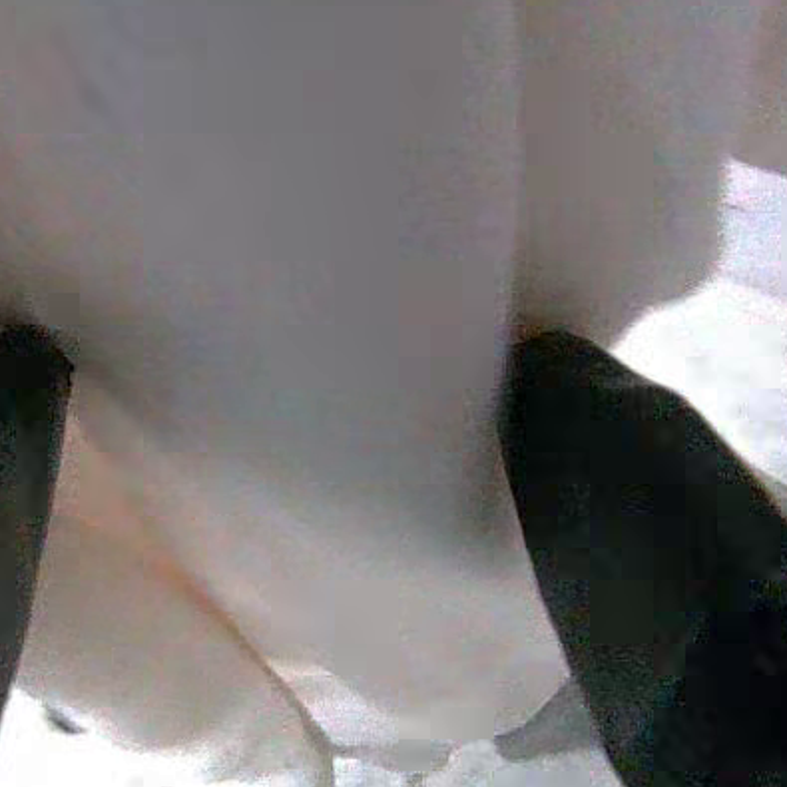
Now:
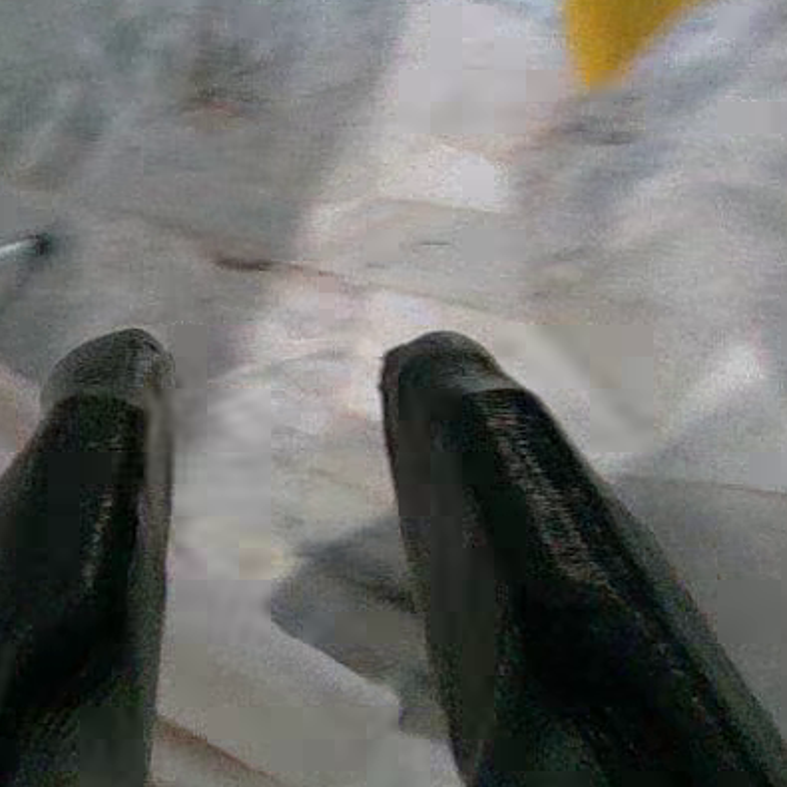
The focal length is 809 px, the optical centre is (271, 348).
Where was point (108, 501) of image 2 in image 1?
on the gripper
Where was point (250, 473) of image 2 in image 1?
hidden
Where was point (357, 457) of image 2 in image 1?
hidden
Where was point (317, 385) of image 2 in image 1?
hidden
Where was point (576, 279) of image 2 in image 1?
out of view
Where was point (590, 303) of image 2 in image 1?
out of view
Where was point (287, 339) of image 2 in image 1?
hidden
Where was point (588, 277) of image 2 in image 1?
out of view
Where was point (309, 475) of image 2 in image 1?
hidden
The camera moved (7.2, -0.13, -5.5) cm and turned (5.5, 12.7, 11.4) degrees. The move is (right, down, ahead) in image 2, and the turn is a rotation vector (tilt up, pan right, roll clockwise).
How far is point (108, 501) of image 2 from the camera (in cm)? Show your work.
Match in image 1: it moves with the camera, so can't triangulate
Estimated depth: about 6.3 cm
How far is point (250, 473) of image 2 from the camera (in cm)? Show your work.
Match in image 1: hidden, so can't triangulate
Estimated depth: about 82.3 cm
